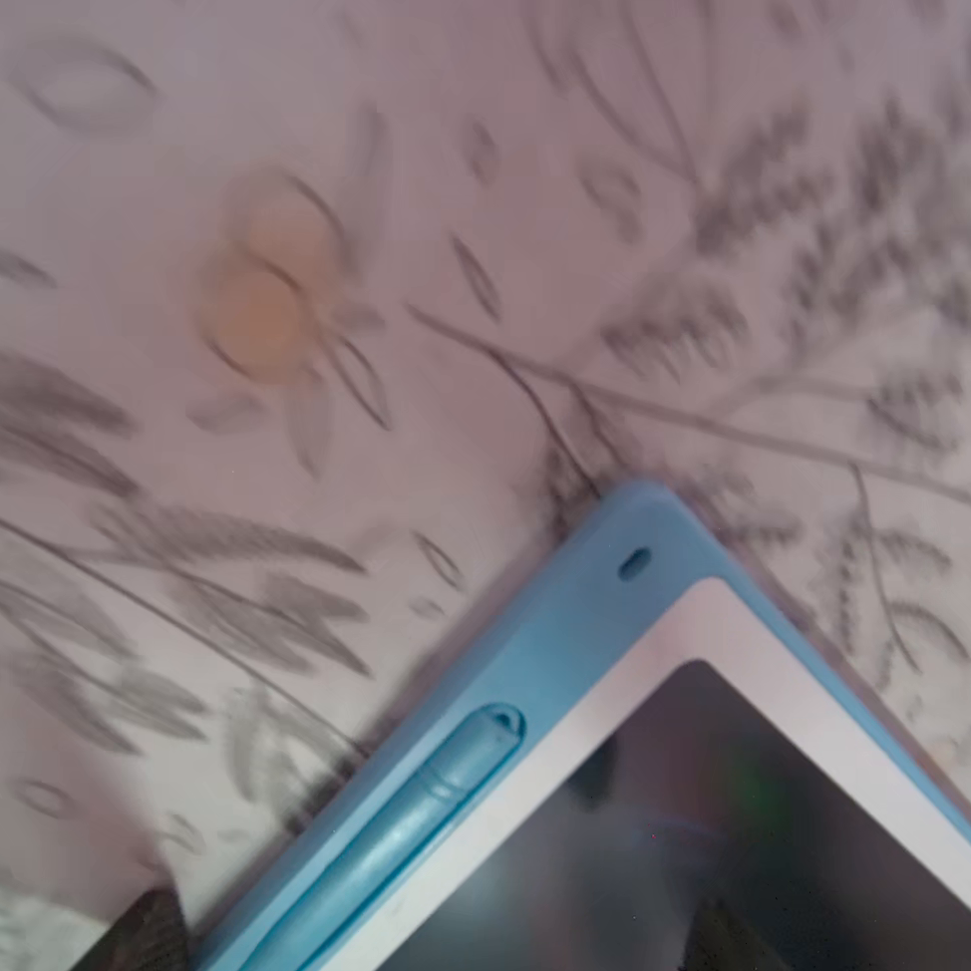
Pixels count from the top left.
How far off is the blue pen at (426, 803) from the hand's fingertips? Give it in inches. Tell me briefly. Roughly 0.7 inches.
